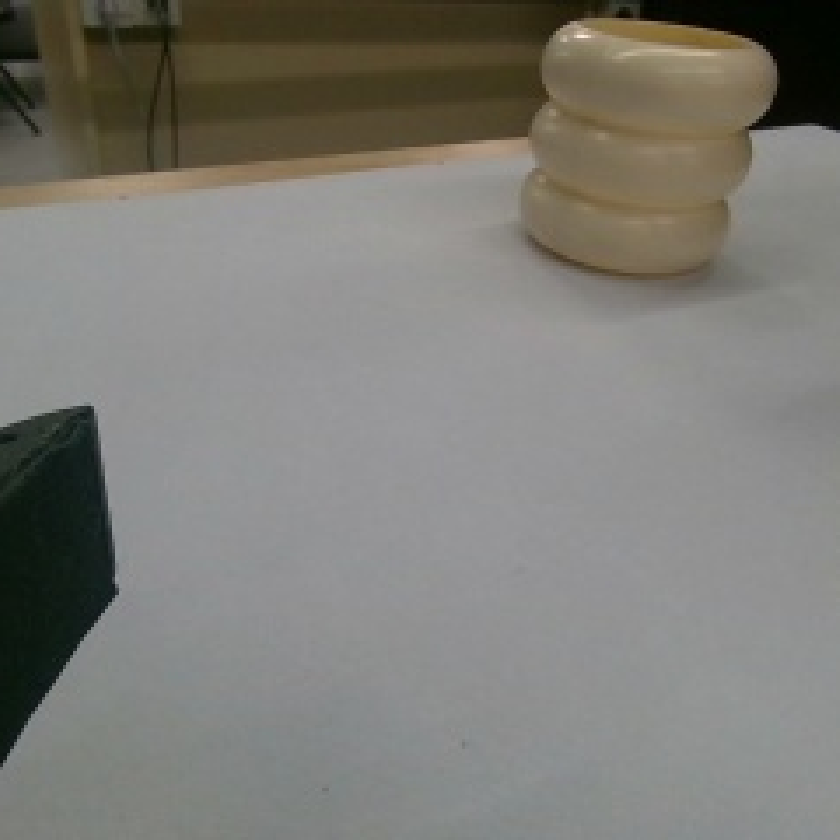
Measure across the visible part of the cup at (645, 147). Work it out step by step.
Actual size: about 9.8 cm
Edge pixels: (534, 128), (748, 166)
Apparent size = sqrt((748 - 534)^2 + (166 - 128)^2) = 217 px
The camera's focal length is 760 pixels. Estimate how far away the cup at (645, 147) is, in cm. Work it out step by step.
Depth = focal length * actual size / apparent size = 760 * 9.8 / 217 = 34.3 cm
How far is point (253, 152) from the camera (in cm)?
160.8
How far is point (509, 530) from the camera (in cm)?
21.1
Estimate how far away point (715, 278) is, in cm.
36.9
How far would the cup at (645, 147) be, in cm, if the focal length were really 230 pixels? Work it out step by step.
Depth = focal length * actual size / apparent size = 230 * 9.8 / 217 = 10.4 cm
